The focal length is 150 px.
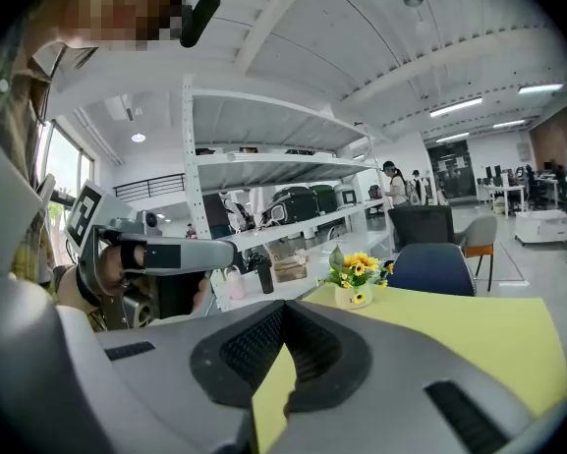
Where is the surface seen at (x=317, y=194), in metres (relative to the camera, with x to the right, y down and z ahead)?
(0.278, -0.267, 1.173)

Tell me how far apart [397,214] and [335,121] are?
1011 mm

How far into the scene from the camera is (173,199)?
5479 mm

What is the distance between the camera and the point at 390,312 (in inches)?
13.97

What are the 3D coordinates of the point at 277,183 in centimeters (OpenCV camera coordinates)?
(-6.1, -45.7, 151.8)

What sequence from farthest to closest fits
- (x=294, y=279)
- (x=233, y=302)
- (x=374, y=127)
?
(x=374, y=127) → (x=294, y=279) → (x=233, y=302)

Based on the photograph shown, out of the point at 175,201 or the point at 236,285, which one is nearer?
the point at 236,285

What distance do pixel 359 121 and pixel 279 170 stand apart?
2833 mm

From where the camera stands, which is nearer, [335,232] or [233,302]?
[233,302]

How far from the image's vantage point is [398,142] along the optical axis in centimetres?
386.5

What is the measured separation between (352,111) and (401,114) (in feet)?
5.030

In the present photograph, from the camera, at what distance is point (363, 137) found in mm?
1622

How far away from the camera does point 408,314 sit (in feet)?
1.027

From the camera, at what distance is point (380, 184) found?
1.646 metres

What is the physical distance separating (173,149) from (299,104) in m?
6.263

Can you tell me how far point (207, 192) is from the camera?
3.798 ft

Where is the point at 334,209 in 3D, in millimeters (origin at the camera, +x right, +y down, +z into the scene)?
(451, -153, 1271)

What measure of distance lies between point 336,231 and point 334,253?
6.472ft

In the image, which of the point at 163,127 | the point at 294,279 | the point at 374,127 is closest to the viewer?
the point at 294,279

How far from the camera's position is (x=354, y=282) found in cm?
40.5

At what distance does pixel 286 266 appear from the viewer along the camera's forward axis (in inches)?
38.86

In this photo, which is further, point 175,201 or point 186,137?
point 175,201

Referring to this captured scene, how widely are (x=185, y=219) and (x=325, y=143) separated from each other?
6736 millimetres
